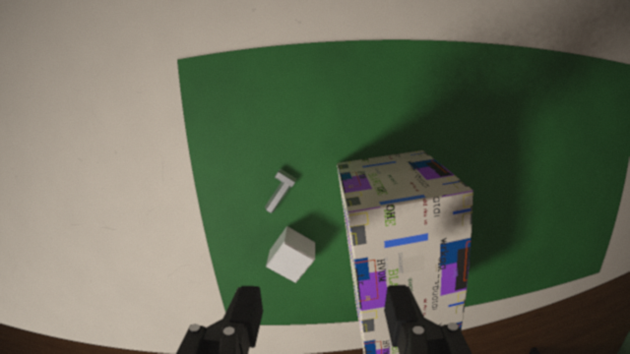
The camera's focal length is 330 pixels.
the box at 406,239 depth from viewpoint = 18 cm
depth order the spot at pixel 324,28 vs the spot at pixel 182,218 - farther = the spot at pixel 182,218
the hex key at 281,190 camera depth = 27 cm
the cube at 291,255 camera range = 27 cm
